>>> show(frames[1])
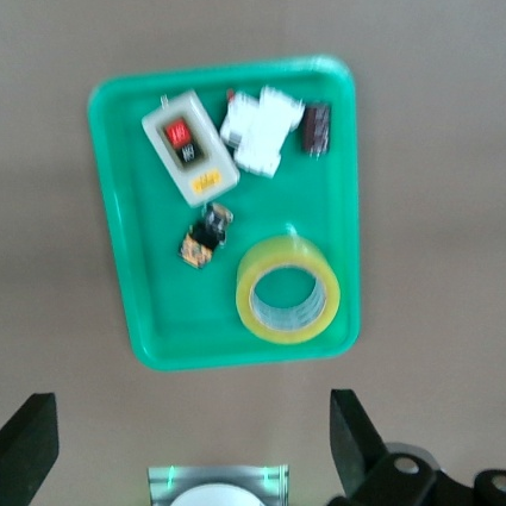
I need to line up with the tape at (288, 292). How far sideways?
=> 8 cm right
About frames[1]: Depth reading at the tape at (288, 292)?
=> 54 cm
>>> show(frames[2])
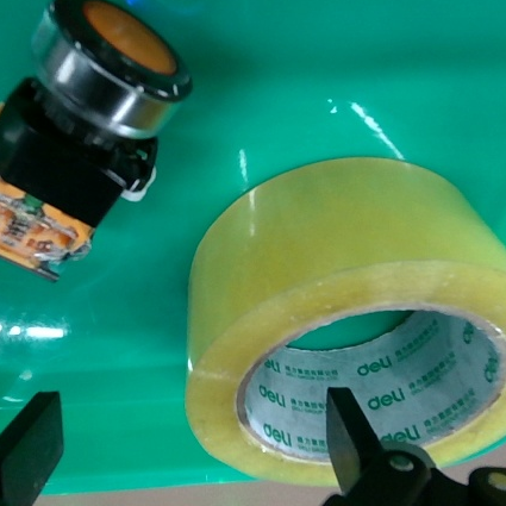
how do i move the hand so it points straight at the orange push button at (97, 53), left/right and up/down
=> 1 cm left and 10 cm up
